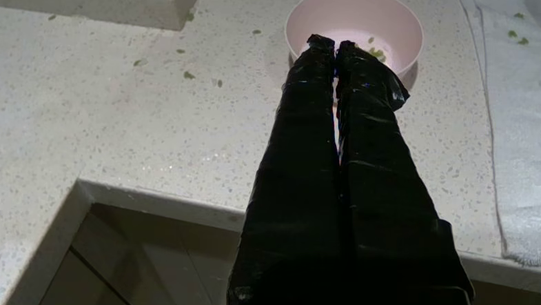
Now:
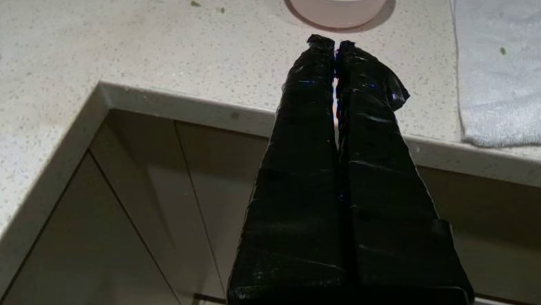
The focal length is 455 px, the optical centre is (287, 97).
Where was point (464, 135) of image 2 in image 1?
[506, 251]
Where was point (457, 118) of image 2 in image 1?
[496, 224]
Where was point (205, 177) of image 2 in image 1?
[204, 259]
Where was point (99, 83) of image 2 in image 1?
[77, 181]
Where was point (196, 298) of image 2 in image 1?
out of view
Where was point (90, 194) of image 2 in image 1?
[73, 295]
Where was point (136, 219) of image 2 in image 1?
[130, 299]
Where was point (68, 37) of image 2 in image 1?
[44, 121]
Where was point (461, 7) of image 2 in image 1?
[493, 73]
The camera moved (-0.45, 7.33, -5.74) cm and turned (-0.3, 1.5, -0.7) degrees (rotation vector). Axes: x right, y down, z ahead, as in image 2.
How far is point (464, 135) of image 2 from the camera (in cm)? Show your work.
Same point in image 1: (506, 251)
Lens distortion: small
With the camera's turn undone = (506, 251) rotated by (0.3, -1.5, 0.7) degrees = (489, 249)
Shift in y = 249 - 135 = 114 px
Pixels from centre = 249 - 97 = 152 px
Depth = (focal length * move down - pixels from centre * move ahead) / shift = (455 * 7.33 - 152 * (-5.74)) / 114 = (3335.15 - (-872.48)) / 114 = 4207.63 / 114 = 36.9 cm
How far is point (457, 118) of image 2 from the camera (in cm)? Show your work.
Same point in image 1: (496, 224)
Lens distortion: small
With the camera's turn undone = (496, 224) rotated by (0.3, -1.5, 0.7) degrees = (480, 222)
Shift in y = 222 - 118 = 104 px
Pixels from centre = 222 - 97 = 125 px
Depth = (focal length * move down - pixels from centre * move ahead) / shift = (455 * 7.33 - 125 * (-5.74)) / 104 = (3335.15 - (-717.5)) / 104 = 4052.65 / 104 = 39.0 cm
